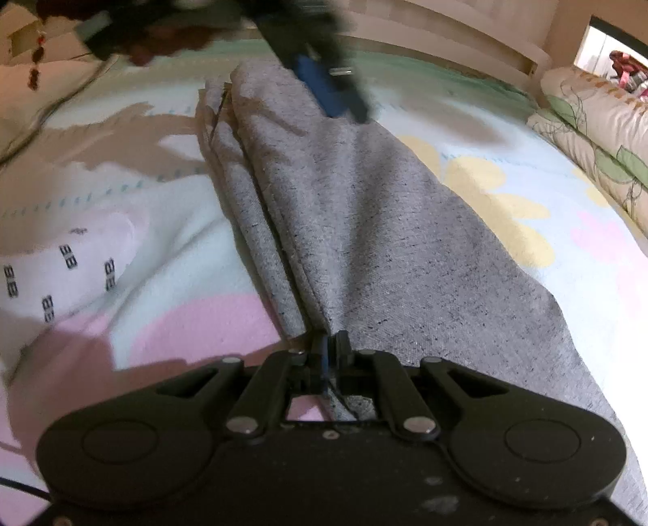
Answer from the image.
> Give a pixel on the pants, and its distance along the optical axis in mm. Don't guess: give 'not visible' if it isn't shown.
(365, 211), 203 millimetres
